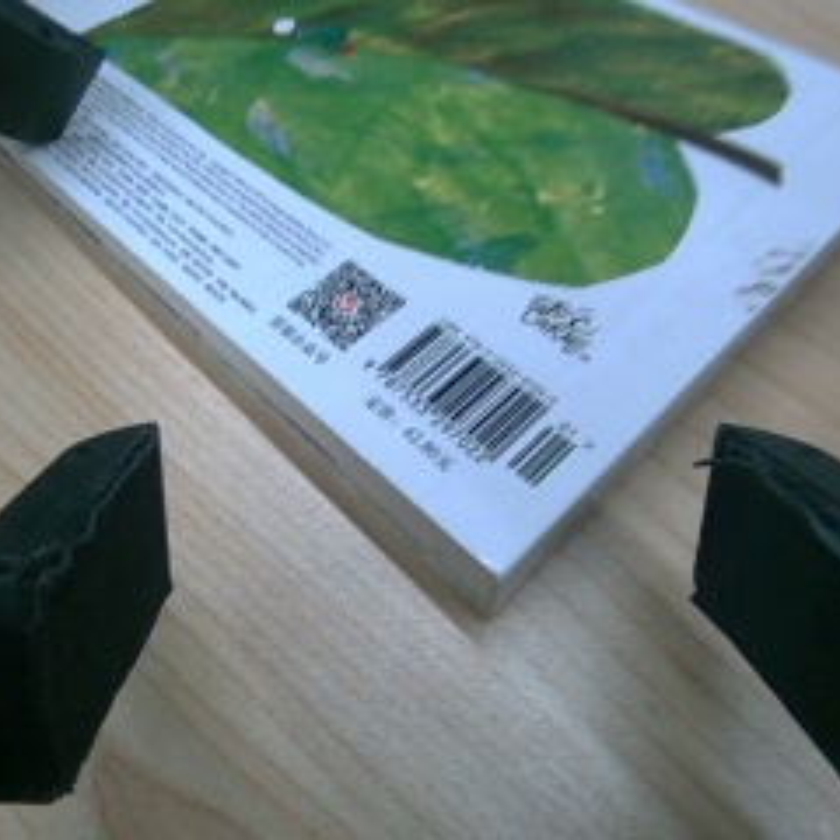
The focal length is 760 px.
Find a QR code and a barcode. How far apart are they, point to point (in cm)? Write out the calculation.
QR code: at (348, 306), depth: about 12.6 cm
Barcode: at (449, 376), depth: about 11.7 cm
Difference across the image: about 2.0 cm
Depth difference = 12.6 - 11.7 = 0.9 cm
Straight-line distance = sqrt(difference across the image^2 + depth difference^2) = sqrt(2.0^2 + 0.9^2) = 2.2 cm
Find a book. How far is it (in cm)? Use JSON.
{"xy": [460, 215], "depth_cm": 13.5}
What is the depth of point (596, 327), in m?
0.120
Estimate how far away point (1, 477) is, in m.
0.129
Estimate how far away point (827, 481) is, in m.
0.075
